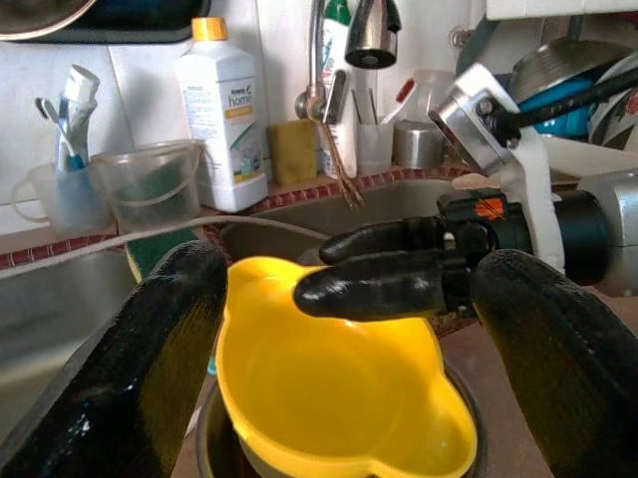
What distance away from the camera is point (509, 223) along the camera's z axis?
0.602 ft

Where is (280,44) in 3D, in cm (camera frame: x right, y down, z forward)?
(-5.9, -26.8, 56.1)

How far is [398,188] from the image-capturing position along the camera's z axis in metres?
0.641

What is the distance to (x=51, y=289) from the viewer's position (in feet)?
1.505

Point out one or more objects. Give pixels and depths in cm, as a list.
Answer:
- bowl (340, 388): 20.9 cm

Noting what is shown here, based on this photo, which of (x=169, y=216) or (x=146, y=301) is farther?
(x=169, y=216)

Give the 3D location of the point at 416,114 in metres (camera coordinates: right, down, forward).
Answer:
(0.151, -0.197, 0.650)

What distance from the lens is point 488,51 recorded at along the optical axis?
0.650 m

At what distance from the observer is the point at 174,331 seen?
0.224 ft

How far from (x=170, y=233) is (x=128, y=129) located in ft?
0.625

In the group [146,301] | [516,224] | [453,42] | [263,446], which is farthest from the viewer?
[453,42]

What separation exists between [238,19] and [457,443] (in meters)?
0.540

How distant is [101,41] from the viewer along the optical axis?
1.509 ft

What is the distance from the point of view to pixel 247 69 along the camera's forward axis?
477 millimetres

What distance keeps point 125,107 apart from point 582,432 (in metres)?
0.559

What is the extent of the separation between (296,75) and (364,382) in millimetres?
492

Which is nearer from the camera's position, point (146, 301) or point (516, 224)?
point (146, 301)

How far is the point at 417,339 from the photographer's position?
0.202 meters
